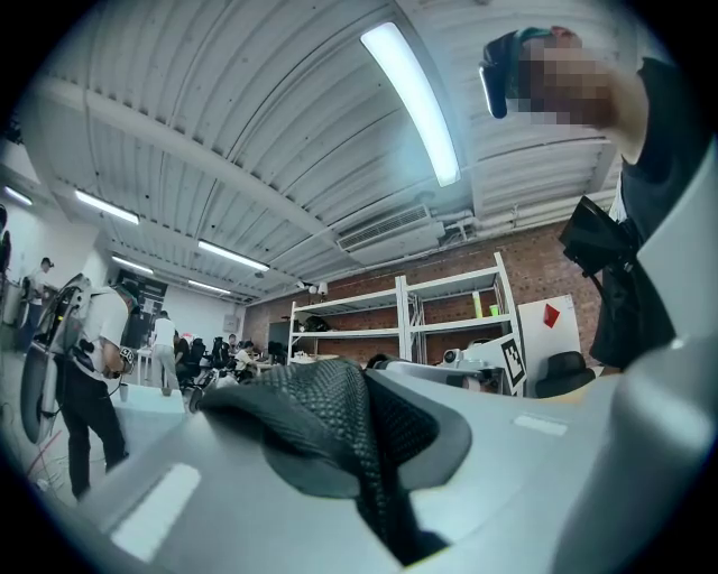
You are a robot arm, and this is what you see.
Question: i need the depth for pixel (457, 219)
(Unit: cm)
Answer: about 181.5 centimeters

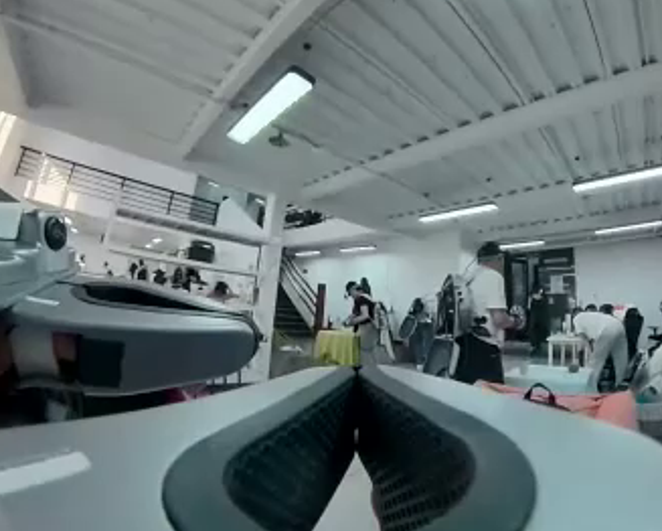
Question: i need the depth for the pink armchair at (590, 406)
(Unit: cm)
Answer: about 88.2 centimeters

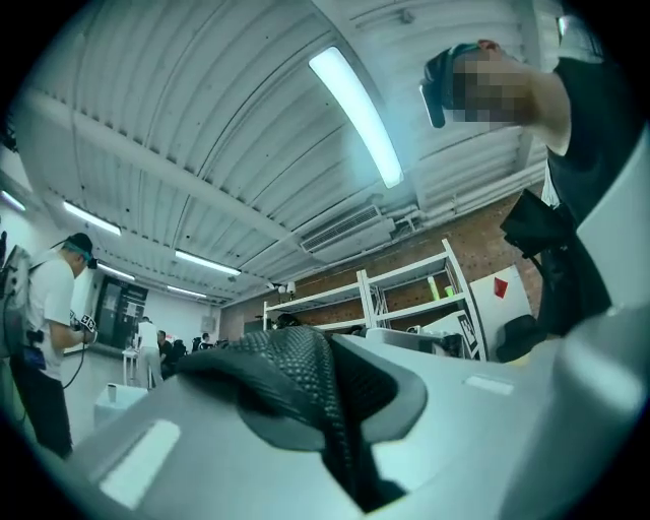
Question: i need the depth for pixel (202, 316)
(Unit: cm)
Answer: about 462.9 centimeters

